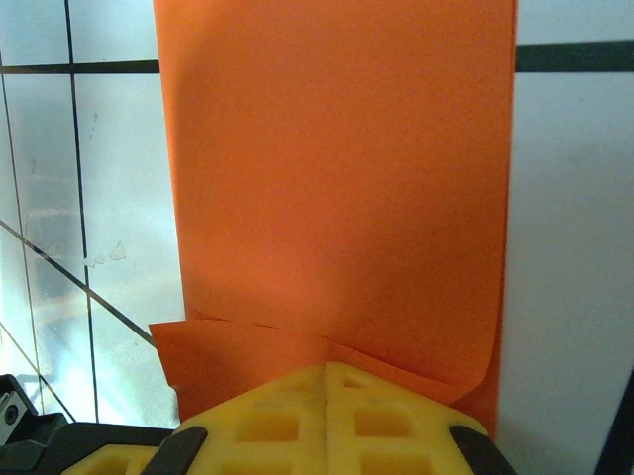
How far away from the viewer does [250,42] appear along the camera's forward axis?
0.09 metres

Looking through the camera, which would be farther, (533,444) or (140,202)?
(140,202)

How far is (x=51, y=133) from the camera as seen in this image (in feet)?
0.61

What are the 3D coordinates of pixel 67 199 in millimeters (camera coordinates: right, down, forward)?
(-120, -20, 187)

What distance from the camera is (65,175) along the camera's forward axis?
18.4cm

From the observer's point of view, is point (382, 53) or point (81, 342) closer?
point (382, 53)

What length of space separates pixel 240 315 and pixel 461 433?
68 millimetres

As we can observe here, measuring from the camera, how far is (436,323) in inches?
2.92

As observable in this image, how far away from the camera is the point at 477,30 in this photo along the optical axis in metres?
0.06

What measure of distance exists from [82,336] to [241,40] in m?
0.18

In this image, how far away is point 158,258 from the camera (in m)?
0.14

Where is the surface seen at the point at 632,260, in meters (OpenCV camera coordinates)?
(0.044, 0.003, 0.054)

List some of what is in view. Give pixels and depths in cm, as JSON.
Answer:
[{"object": "strip", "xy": [337, 168], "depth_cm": 8.2}]

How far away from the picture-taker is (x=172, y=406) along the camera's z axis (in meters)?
0.15

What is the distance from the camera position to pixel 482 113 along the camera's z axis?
0.06 metres

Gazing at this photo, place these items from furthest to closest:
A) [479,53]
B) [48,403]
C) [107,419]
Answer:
[48,403] > [107,419] > [479,53]

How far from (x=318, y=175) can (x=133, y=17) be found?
9.2cm
